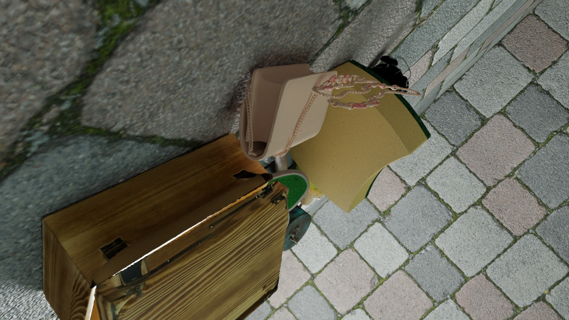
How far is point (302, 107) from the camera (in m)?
0.46
